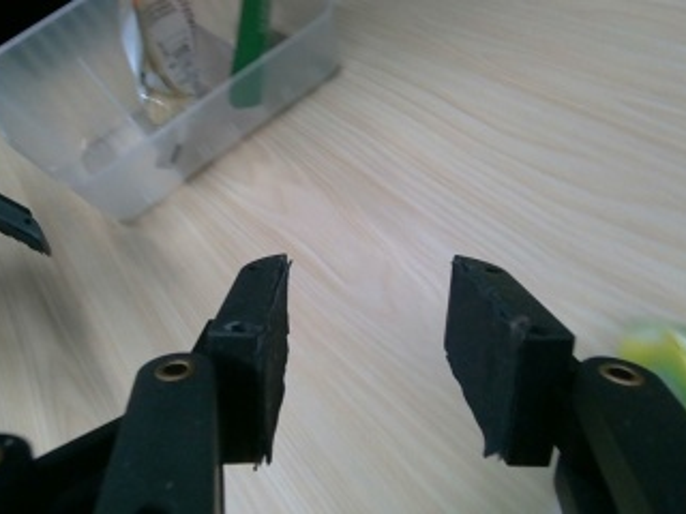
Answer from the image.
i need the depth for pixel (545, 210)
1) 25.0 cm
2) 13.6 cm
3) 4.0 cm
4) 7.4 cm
1)
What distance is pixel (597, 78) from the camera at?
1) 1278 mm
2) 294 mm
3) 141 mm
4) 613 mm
2)
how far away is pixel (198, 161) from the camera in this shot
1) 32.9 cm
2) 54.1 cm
1)
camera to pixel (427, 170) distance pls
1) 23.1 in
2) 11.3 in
2)
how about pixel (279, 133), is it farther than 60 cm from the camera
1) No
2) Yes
1)
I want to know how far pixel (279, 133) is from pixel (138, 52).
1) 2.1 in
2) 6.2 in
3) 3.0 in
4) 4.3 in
4)
